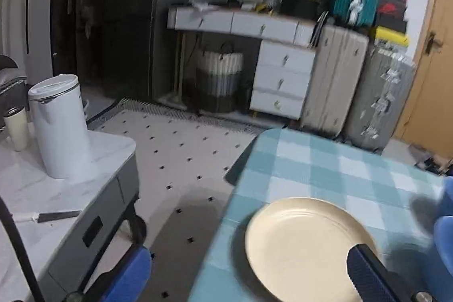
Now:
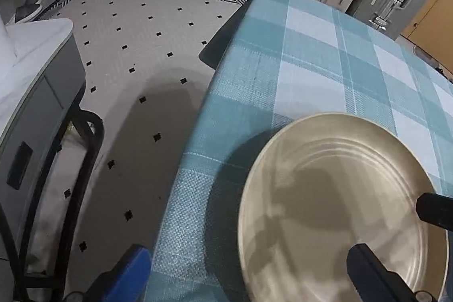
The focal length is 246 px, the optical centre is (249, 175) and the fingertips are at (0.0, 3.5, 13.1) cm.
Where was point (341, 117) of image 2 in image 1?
[301, 200]
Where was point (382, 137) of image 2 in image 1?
[328, 208]
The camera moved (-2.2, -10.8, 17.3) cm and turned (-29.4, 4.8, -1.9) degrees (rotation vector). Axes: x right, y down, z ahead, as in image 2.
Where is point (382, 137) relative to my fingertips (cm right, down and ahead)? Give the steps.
Same point in image 1: (328, 208)
Lens distortion: too large to triangulate
Depth by eye ≈ 19.8 cm
Right of the camera ≈ 12.1 cm
Down from the camera ≈ -3.5 cm
From the fingertips = (right, down, depth) - fingertips = (12.1, -3.5, 19.8) - (0.0, 3.5, 13.1) = (12.1, -7.0, 6.7) cm
If I closed now, would that point be between the fingertips? no
